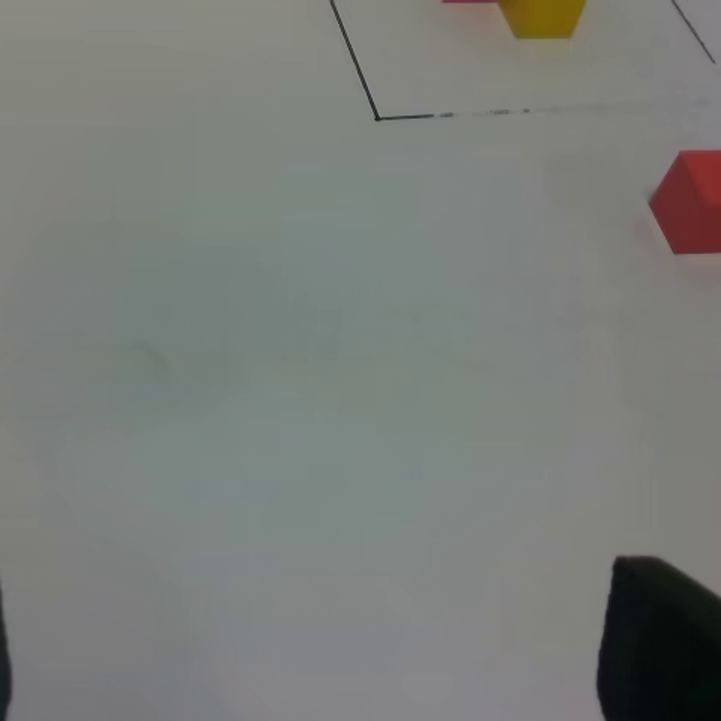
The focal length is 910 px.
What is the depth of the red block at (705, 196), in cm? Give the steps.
Physical span: about 5.4 cm
Edge pixels: (705, 150), (705, 253)
Apparent span = 253 - 150 = 103 px
Depth = focal length * physical span / apparent span = 910 * 5.4 / 103 = 47.7 cm
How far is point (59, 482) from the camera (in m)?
0.381
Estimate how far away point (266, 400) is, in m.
0.414
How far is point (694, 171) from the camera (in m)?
0.480
